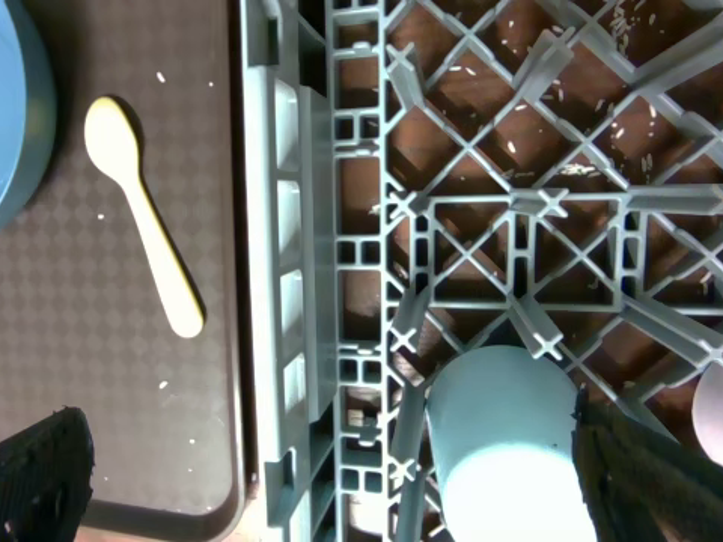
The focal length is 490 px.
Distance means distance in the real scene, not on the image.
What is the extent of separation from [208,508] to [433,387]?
0.185 meters

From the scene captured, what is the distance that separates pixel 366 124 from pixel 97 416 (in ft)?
0.886

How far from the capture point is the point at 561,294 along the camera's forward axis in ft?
0.850

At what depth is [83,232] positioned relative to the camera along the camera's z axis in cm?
31.0

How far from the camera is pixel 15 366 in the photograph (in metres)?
0.336

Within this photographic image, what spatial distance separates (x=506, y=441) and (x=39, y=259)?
1.032 feet

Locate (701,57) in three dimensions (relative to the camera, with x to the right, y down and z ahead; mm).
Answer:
(117, -74, 177)

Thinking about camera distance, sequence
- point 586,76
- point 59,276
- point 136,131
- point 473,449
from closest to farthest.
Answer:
point 473,449 < point 586,76 < point 136,131 < point 59,276

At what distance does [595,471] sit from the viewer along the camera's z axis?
3.66 inches

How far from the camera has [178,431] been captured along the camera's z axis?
31.9 cm

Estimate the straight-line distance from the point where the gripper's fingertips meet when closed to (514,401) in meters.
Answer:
0.128

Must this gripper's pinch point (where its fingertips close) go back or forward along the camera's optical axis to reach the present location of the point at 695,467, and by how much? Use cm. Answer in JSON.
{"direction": "back", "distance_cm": 2.1}

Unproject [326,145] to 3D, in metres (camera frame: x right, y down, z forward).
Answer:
(-0.019, -0.065, 0.252)

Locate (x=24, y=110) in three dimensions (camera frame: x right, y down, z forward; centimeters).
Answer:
(-18.5, -8.8, 25.2)

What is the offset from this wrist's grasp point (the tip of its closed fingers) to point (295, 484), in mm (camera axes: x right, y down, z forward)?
(-22, 63, 128)

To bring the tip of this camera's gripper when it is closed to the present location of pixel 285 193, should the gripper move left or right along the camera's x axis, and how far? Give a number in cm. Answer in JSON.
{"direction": "left", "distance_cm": 2.4}

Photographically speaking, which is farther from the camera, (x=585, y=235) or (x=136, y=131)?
(x=136, y=131)

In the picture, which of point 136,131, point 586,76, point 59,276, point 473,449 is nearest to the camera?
point 473,449

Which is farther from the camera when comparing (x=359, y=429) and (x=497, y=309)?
(x=359, y=429)

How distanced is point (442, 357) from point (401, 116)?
0.437 ft

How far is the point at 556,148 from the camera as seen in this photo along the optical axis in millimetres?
255

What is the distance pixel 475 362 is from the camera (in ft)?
0.801

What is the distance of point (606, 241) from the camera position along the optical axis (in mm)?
250

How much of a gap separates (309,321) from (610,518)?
0.162 metres

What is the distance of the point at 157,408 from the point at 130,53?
0.229 m

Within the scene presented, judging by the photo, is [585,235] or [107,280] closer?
[585,235]

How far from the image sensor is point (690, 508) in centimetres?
7.1
